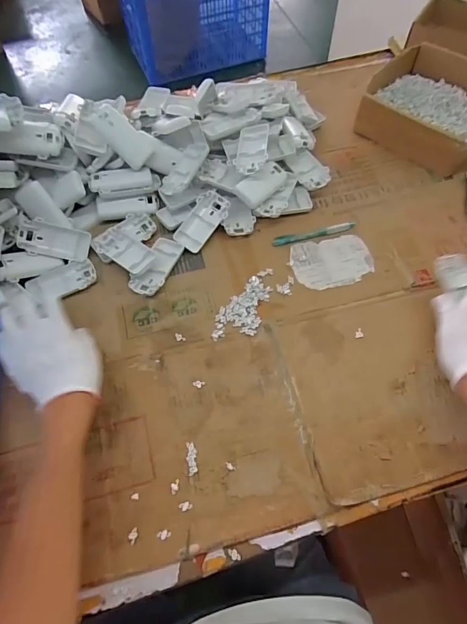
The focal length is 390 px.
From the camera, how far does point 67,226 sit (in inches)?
22.58

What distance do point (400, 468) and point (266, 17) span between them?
6.482 feet

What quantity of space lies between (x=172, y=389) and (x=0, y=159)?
0.40 meters

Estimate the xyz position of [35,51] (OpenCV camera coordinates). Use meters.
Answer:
(-0.956, -1.257, 1.909)

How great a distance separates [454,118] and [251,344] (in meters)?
0.53

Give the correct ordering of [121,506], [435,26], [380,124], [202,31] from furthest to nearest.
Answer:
1. [202,31]
2. [435,26]
3. [380,124]
4. [121,506]

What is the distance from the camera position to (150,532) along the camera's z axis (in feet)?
1.40

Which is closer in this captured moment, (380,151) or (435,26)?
(380,151)

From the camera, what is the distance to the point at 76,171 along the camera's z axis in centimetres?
56.8

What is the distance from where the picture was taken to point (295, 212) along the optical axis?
609 mm

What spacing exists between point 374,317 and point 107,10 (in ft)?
6.88

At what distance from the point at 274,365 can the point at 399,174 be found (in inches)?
15.43

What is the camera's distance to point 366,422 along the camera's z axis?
1.548 feet

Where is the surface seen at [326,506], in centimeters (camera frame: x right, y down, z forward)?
(10.2, 21.3, 43.3)

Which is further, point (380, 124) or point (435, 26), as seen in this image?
point (435, 26)

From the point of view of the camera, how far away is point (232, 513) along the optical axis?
0.43 meters

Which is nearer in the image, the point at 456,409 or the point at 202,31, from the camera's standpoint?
the point at 456,409

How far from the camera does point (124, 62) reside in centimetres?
201.1

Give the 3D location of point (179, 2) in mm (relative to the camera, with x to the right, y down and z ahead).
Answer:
(-218, -1241, 1584)

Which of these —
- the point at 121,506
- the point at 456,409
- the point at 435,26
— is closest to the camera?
the point at 121,506

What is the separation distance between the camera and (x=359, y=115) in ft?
2.20

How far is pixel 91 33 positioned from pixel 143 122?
1744 mm

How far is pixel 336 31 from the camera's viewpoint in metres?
1.28
